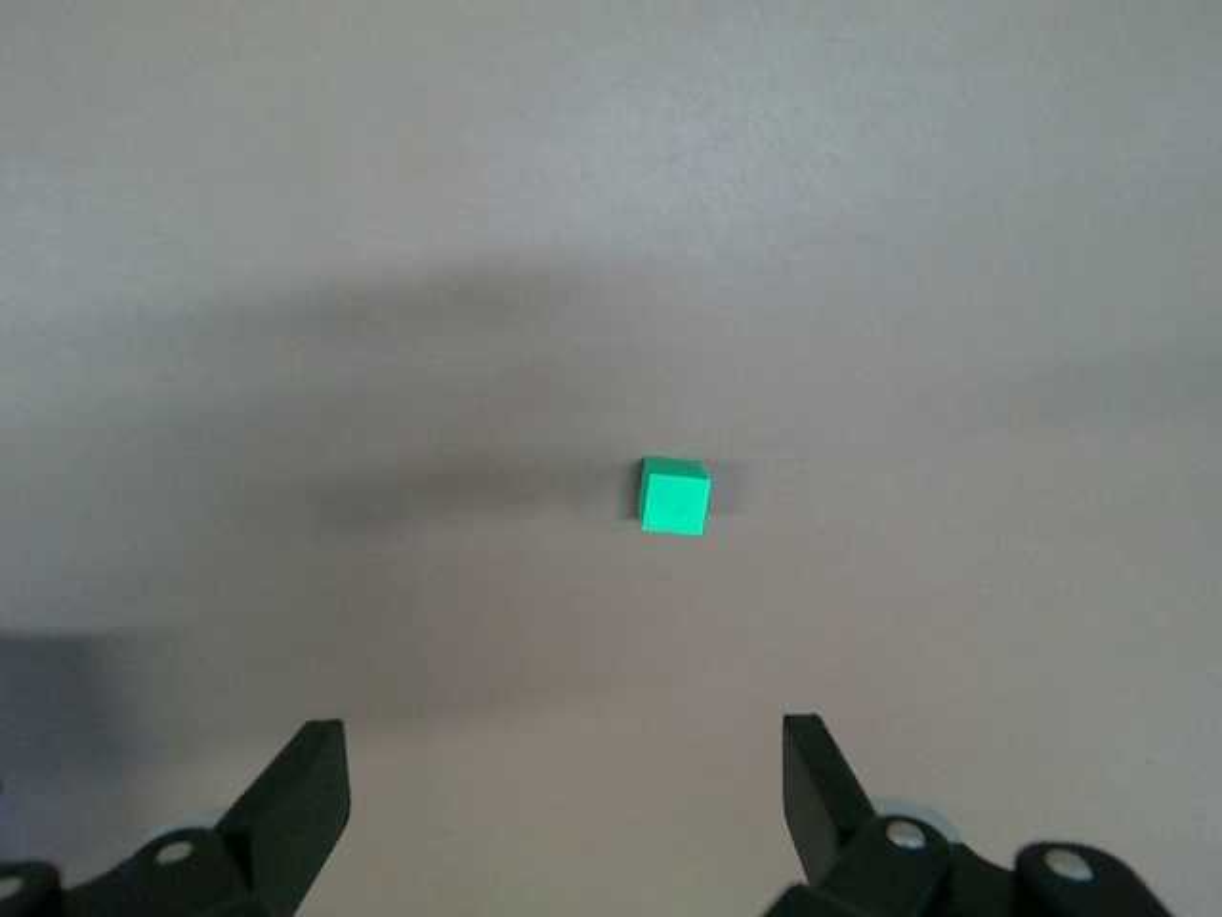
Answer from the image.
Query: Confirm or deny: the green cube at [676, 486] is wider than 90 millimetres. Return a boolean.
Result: False
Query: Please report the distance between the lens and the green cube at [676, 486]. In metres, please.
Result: Estimated at 0.424 metres.
